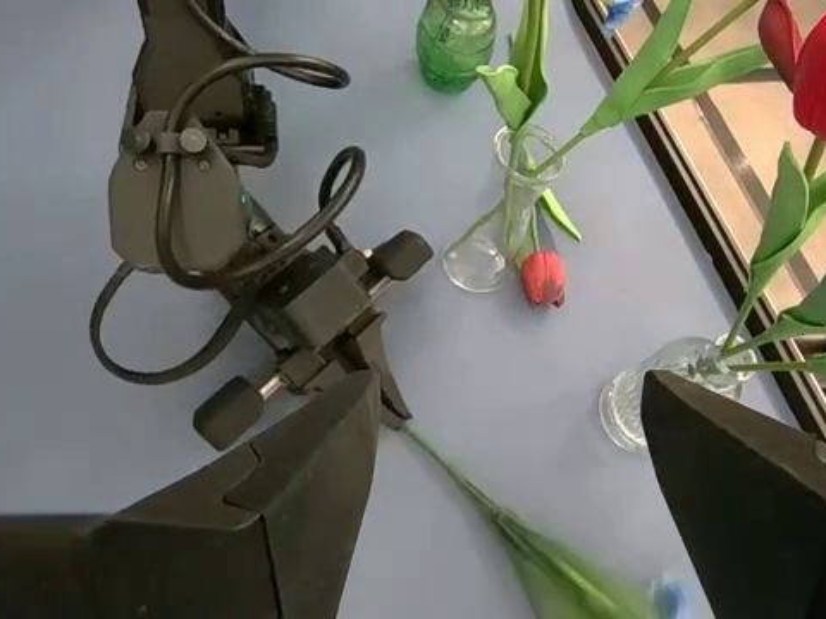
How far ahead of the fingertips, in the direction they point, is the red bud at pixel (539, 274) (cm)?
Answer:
33.0
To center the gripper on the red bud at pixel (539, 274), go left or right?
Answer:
right
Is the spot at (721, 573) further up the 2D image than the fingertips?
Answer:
no
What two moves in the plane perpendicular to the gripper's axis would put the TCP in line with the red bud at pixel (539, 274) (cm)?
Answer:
4.1 right / 7.9 down
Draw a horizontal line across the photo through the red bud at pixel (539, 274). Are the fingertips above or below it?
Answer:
below
